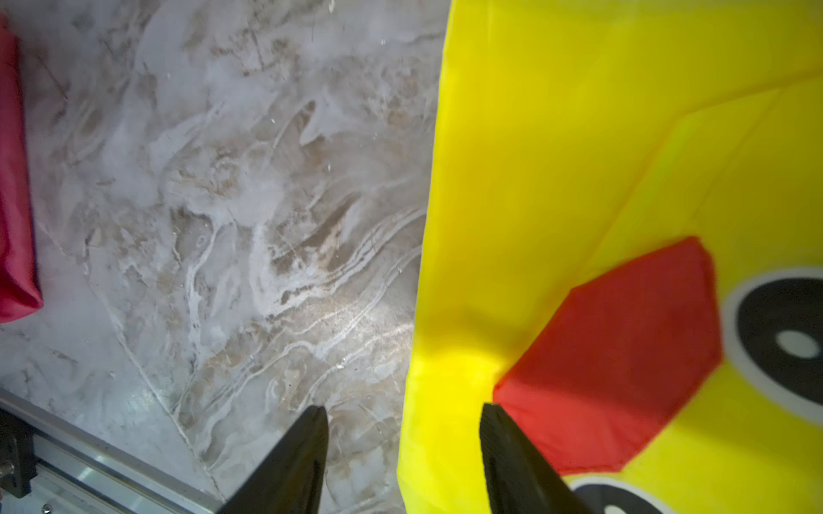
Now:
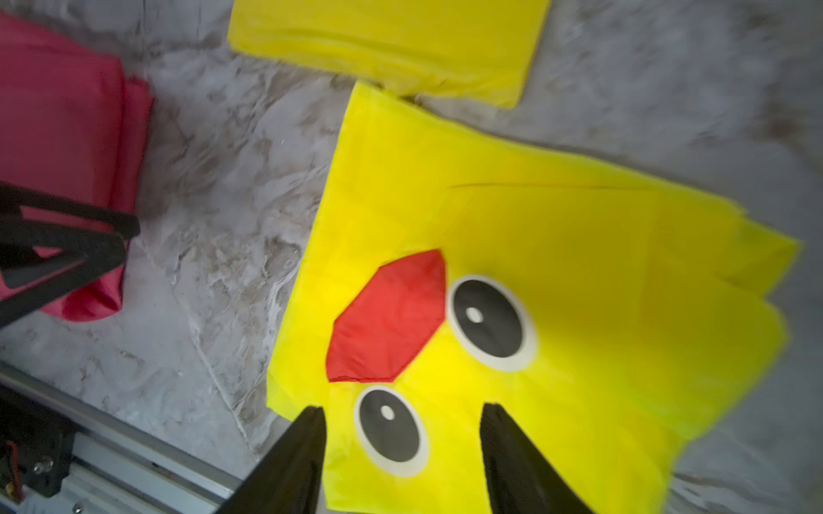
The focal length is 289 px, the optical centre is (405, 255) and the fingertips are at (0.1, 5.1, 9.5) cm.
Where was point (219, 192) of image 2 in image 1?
[111, 156]
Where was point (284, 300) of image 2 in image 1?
[203, 287]
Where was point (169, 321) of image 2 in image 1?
[91, 317]
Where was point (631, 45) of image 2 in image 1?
out of view
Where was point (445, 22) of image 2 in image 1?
out of view
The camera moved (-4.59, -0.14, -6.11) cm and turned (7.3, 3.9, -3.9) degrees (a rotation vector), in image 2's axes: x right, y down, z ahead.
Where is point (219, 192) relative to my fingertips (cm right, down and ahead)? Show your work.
Same point in image 1: (111, 156)
Lens distortion: small
Corrected for the turn = (111, 156) rotated by (-7.3, -3.9, 3.9) degrees = (88, 169)
Shift in x = 88 − 219 = -131 px
Pixels from centre = 88 − 405 = -317 px
Depth = (focal length × move right − pixels from centre × move ahead) / shift = (289 × (-4.59) − (-317) × (-6.11)) / (-131) = (-1326.51 − 1936.87) / (-131) = -3263.38 / (-131) = 24.9 cm
Right of the camera ≈ -16.1 cm
Down from the camera ≈ -5.1 cm
Offset = (right, down, depth) − fingertips = (-16.1, -5.1, 24.9) − (0.1, 5.1, 9.5) = (-16.2, -10.2, 15.4) cm
Between the fingers? no
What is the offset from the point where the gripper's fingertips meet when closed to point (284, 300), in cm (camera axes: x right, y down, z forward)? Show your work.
Same point in image 1: (203, 287)
Lens distortion: small
Corrected for the turn = (203, 287) rotated by (-7.3, -3.9, 3.9) degrees = (164, 312)
Shift in x = 164 − 284 = -120 px
Pixels from centre = 164 − 405 = -241 px
Depth = (focal length × move right − pixels from centre × move ahead) / shift = (289 × (-4.59) − (-241) × (-6.11)) / (-120) = (-1326.51 − 1472.51) / (-120) = -2799.02 / (-120) = 23.3 cm
Right of the camera ≈ -9.8 cm
Down from the camera ≈ 3.4 cm
Offset = (right, down, depth) − fingertips = (-9.8, 3.4, 23.3) − (0.1, 5.1, 9.5) = (-9.9, -1.7, 13.8) cm
Between the fingers? no
